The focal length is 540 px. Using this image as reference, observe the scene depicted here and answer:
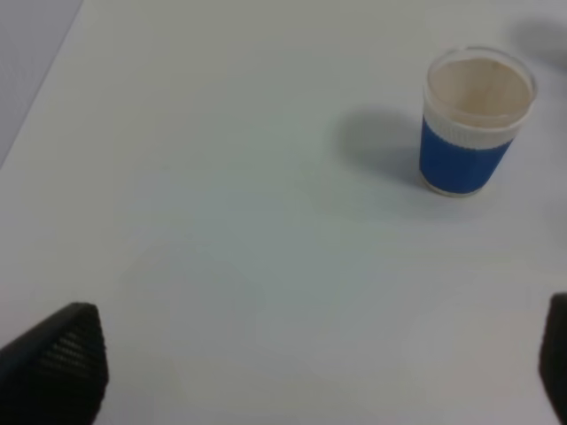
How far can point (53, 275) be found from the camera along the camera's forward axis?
40.3cm

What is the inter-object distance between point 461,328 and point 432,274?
4.4 centimetres

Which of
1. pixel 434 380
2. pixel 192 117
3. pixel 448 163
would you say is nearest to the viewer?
pixel 434 380

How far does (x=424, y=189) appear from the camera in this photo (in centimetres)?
43.8

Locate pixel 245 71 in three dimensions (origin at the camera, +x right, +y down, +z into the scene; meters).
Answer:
(-0.036, -0.137, 0.535)

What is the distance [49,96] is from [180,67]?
0.13 meters

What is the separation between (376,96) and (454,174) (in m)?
0.14

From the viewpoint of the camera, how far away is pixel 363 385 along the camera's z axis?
33.7cm

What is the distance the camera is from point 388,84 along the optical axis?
1.684 feet

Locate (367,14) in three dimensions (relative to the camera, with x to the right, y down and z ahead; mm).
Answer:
(91, -209, 581)

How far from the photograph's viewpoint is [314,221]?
0.42 m

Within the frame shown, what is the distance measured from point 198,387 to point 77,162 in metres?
0.24

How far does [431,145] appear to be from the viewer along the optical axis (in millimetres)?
392

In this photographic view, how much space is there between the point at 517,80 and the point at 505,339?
0.17m

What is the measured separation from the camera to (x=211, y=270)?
0.40m

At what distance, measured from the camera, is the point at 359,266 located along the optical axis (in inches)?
15.50

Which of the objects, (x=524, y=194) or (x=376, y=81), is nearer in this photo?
(x=524, y=194)

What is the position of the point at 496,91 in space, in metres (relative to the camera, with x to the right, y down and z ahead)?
(0.144, -0.080, 0.367)

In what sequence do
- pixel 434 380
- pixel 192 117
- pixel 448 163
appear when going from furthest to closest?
1. pixel 192 117
2. pixel 448 163
3. pixel 434 380

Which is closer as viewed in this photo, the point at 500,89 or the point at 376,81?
the point at 500,89

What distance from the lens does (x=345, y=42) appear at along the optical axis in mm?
552

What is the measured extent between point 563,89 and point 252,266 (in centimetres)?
33.3

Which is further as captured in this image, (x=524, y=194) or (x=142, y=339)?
(x=524, y=194)
